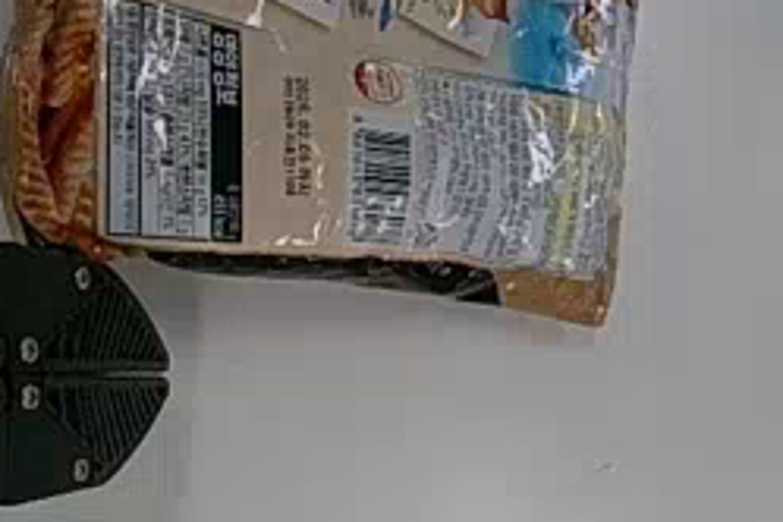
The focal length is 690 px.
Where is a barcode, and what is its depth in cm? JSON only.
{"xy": [385, 155], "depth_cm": 20.7}
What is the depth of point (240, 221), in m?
0.190
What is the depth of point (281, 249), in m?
0.197
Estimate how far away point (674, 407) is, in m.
0.312
